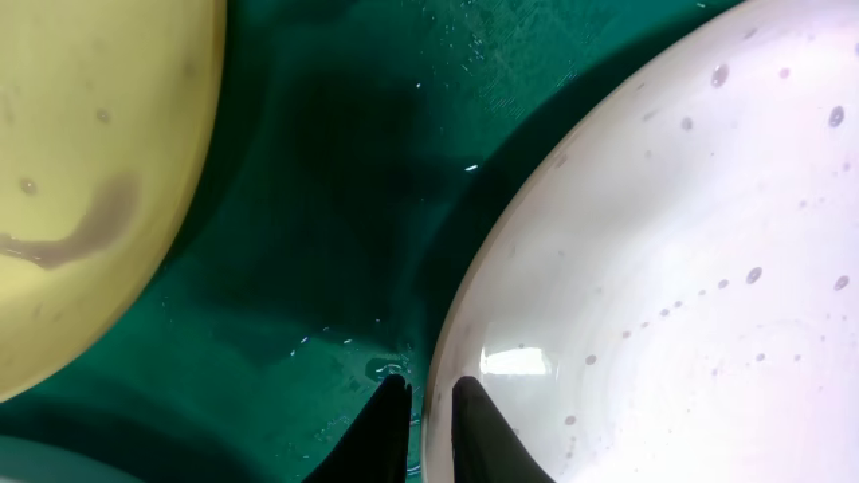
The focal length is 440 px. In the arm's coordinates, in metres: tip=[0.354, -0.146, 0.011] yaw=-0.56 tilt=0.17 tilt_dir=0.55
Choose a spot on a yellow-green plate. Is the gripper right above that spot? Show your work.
Yellow-green plate: pixel (81, 175)
Where the gripper would land: (424, 372)
Error right in the image ≈ -0.067 m
Error up in the image ≈ 0.048 m
Image right, in the arm's axes = (cos(yaw), sin(yaw)) = (cos(-0.56), sin(-0.56)) = (0.847, -0.531)
Image up, in the arm's axes = (-sin(yaw), cos(yaw)) = (0.531, 0.847)
Move = error right * image right + error up * image up = -0.067 * (0.847, -0.531) + 0.048 * (0.531, 0.847) = (-0.031, 0.076) m
New position = tip + move = (0.354, -0.146) + (-0.031, 0.076) = (0.323, -0.070) m
Distance to move = sqrt((-0.031)^2 + 0.076^2) = 0.082 m
Lined up (within 0.02 m)? 0.082 >= 0.02, so no
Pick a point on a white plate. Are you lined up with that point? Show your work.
White plate: pixel (673, 242)
Where the gripper would land: (424, 372)
Error right in the image ≈ 0.057 m
Error up in the image ≈ 0.032 m
Image right, in the arm's axes = (cos(yaw), sin(yaw)) = (cos(-0.56), sin(-0.56)) = (0.847, -0.531)
Image up, in the arm's axes = (-sin(yaw), cos(yaw)) = (0.531, 0.847)
Move = error right * image right + error up * image up = 0.057 * (0.847, -0.531) + 0.032 * (0.531, 0.847) = (0.065, -0.003) m
New position = tip + move = (0.354, -0.146) + (0.065, -0.003) = (0.419, -0.149) m
Distance to move = sqrt(0.065^2 + (-0.003)^2) = 0.065 m
Lined up (within 0.02 m)? 0.065 >= 0.02, so no
